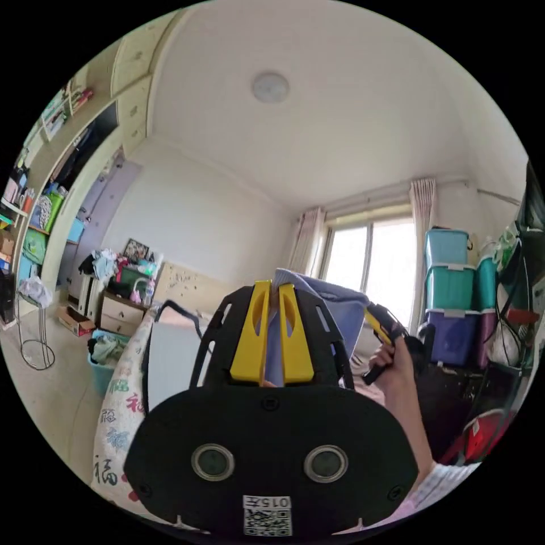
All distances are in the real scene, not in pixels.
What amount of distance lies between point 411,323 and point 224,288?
9.212ft

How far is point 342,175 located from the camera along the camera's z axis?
2.309 m

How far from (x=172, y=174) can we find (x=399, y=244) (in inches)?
158.95

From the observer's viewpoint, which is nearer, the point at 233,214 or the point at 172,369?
the point at 172,369

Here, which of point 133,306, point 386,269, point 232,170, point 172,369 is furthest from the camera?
point 232,170

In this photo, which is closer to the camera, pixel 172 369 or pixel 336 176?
pixel 172 369

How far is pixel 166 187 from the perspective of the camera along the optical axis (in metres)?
2.158

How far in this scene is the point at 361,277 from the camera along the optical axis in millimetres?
2313

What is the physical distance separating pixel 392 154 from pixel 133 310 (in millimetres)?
4114

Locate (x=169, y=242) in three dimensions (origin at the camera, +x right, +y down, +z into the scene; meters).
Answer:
(-1.716, -0.572, 2.245)

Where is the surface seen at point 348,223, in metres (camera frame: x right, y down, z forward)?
(1.465, -1.056, 2.839)

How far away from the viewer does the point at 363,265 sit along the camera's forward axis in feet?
7.750

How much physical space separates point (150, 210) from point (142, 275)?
45.53 inches

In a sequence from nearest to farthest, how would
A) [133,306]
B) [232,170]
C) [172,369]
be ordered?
[172,369]
[133,306]
[232,170]

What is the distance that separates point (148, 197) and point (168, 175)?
567mm

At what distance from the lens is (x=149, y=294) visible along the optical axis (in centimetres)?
175.0

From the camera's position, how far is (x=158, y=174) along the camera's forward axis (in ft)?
6.702

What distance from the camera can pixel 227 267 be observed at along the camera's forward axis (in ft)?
9.387

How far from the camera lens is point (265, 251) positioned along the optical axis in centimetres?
337.1

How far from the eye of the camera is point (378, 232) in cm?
233.3

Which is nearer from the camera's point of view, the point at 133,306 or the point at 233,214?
the point at 133,306

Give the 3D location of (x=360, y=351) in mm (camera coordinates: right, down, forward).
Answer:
(1089, 930, 1729)

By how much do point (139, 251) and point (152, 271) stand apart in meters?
0.527
